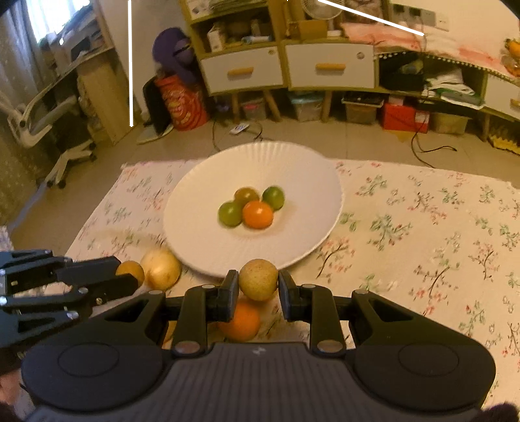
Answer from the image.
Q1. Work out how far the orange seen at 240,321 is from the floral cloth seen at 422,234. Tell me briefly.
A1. Approximately 21.7 centimetres.

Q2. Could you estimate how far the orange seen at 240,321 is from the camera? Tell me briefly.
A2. 19.2 centimetres.

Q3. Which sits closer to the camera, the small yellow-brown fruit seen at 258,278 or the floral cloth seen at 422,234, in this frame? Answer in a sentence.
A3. The small yellow-brown fruit is the nearer one.

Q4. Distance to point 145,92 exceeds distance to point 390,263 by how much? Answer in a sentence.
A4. Point 145,92 sits 84.2 centimetres further back.

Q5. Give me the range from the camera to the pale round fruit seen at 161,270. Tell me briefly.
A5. 24.1 centimetres.

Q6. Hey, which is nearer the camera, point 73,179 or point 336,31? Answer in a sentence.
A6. Point 336,31 is nearer.

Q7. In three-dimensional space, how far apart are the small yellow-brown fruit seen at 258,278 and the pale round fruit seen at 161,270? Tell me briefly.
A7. Straight line: 14.6 centimetres.

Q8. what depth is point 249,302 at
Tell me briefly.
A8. Looks like 20.9 centimetres.

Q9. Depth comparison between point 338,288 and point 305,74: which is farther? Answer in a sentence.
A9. Point 305,74, it's more distant.

